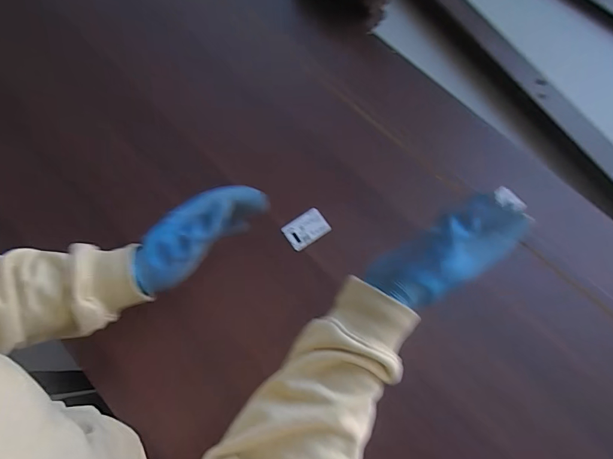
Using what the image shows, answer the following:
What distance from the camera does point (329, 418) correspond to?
0.943 feet

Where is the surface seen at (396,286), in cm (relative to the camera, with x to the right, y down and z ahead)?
(7.6, 4.8, 32.1)

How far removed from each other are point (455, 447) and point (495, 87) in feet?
2.23

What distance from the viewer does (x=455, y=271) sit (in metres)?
0.32

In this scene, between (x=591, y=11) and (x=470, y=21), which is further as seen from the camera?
(x=591, y=11)

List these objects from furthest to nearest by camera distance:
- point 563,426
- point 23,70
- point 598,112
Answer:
point 598,112
point 23,70
point 563,426

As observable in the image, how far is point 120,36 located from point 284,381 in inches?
38.18

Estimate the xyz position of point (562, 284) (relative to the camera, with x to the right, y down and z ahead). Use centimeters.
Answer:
(35.8, 7.7, 53.4)

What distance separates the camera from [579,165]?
0.77 meters

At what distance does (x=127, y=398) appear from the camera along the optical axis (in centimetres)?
52.6

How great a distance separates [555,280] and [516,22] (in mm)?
877

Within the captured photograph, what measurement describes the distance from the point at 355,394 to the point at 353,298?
77 mm

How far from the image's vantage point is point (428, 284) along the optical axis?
31.6 cm

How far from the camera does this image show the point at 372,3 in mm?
708

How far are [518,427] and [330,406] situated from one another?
1.002ft

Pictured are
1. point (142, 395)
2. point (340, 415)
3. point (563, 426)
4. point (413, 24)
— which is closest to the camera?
point (340, 415)

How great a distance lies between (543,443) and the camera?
17.65 inches

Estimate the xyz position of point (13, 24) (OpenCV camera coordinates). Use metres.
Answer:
(-0.705, -0.495, 0.918)

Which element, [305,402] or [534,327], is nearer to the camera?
[305,402]

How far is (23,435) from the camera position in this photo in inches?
10.14

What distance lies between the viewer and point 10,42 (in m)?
0.94

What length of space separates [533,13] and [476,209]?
1.04 metres
